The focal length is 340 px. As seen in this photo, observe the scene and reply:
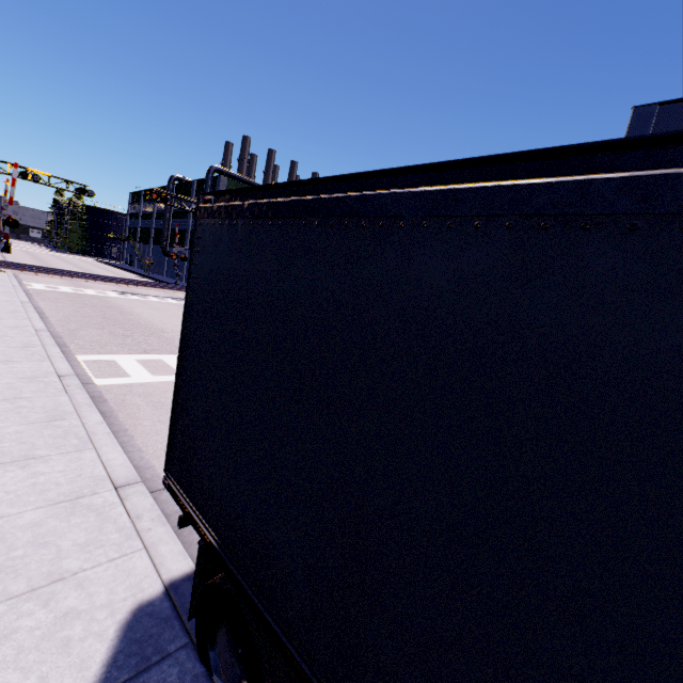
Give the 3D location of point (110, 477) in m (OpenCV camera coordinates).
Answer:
(-3.27, 1.93, 4.83)

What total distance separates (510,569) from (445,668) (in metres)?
0.57

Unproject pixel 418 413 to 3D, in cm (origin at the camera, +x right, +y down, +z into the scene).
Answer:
(34, 32, 151)

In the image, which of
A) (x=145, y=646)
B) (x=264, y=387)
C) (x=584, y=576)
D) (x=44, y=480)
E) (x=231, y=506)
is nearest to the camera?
(x=584, y=576)

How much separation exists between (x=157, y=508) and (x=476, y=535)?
14.6 feet

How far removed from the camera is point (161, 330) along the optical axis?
16438 mm

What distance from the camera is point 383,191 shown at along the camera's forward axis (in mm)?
1664

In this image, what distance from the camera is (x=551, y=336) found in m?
1.17

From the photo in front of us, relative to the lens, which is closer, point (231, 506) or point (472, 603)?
point (472, 603)

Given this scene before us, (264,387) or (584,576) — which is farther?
(264,387)

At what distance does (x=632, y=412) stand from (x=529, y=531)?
1.75 feet

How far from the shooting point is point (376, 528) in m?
1.65

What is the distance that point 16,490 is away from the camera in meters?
4.28

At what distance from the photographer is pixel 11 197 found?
2372 cm

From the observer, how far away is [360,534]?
5.64 ft

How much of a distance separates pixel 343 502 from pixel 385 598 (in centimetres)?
46

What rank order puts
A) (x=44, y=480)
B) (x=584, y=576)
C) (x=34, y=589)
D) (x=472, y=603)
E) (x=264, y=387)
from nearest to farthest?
(x=584, y=576) < (x=472, y=603) < (x=264, y=387) < (x=34, y=589) < (x=44, y=480)

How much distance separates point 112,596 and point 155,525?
92 cm

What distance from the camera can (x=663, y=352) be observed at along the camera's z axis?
98cm

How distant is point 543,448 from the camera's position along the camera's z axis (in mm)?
1177

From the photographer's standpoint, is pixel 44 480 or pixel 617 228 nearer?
pixel 617 228

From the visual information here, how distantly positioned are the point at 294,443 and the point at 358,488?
1.74ft

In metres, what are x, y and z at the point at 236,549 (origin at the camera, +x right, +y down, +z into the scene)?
(-0.77, 1.53, 2.51)
